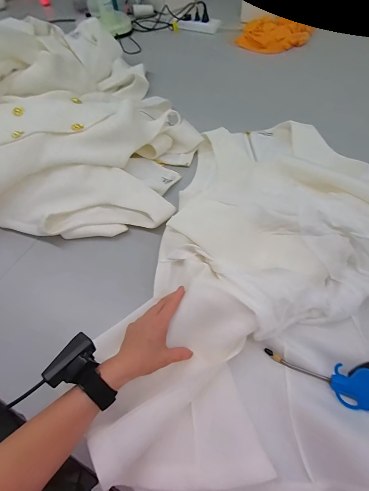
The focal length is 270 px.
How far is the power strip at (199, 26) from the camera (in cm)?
124.7
